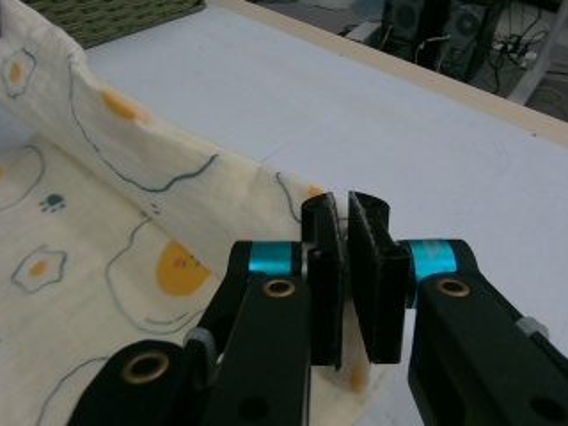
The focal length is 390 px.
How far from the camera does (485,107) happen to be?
34.1 cm

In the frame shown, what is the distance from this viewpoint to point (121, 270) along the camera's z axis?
21.7cm

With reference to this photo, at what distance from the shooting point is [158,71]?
37.5 cm

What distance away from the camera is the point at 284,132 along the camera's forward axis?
30.4 centimetres

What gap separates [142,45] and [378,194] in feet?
1.036

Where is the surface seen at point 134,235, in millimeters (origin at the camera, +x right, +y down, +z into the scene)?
(-89, 13, 235)

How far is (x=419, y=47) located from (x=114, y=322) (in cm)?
159.4

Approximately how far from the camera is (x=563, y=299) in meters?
0.197

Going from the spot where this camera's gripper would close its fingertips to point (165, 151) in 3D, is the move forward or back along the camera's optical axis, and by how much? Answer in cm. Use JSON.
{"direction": "forward", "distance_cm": 5.9}

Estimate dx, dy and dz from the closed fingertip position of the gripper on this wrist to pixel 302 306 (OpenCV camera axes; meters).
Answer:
(-0.011, 0.009, -0.048)

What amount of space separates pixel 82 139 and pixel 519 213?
10.22 inches

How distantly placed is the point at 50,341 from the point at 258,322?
17.5cm

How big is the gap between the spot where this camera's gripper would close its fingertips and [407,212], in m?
0.146

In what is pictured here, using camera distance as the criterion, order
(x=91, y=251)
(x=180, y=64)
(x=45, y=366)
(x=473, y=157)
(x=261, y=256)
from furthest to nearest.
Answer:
(x=180, y=64)
(x=473, y=157)
(x=91, y=251)
(x=45, y=366)
(x=261, y=256)

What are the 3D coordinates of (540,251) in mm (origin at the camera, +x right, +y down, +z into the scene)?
(151, 22, 219)

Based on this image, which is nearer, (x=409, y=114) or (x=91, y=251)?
(x=91, y=251)

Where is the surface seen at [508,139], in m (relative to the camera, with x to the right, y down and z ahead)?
(0.176, -0.058, 0.292)

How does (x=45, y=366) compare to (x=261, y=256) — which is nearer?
(x=261, y=256)

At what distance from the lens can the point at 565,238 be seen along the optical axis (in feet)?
0.737

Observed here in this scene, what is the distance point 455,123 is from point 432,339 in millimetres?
286

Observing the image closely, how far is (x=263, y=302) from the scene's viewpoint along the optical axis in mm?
65

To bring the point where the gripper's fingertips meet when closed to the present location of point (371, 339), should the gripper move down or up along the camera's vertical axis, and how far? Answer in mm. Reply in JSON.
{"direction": "down", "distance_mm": 20}

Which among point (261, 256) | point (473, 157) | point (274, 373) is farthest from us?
point (473, 157)

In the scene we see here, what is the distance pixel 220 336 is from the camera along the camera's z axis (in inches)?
2.76

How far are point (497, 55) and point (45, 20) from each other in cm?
202.2

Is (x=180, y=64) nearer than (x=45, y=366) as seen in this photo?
No

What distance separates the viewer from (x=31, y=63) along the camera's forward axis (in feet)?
0.661
